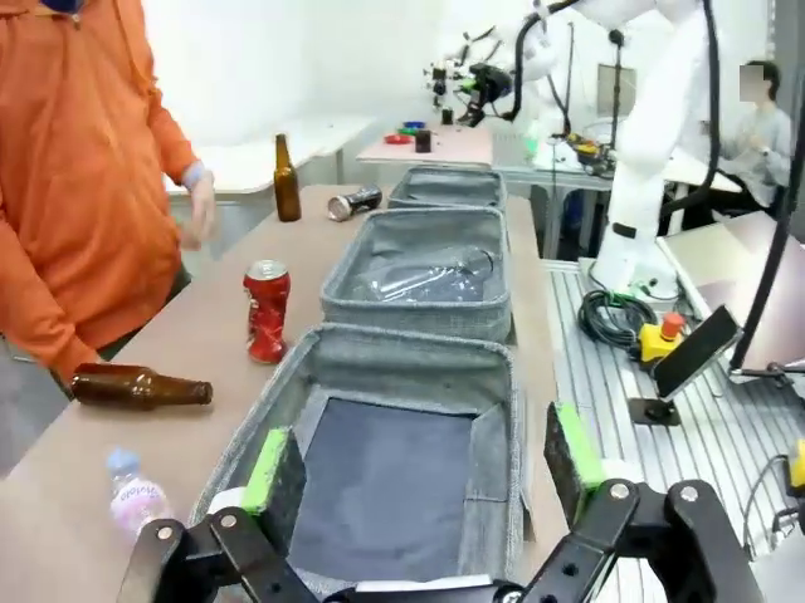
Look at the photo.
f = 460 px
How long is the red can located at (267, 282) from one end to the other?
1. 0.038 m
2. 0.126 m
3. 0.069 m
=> 2
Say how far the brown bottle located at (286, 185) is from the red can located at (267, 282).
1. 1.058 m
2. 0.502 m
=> 2
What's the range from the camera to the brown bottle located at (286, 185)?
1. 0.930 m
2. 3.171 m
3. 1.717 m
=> 1
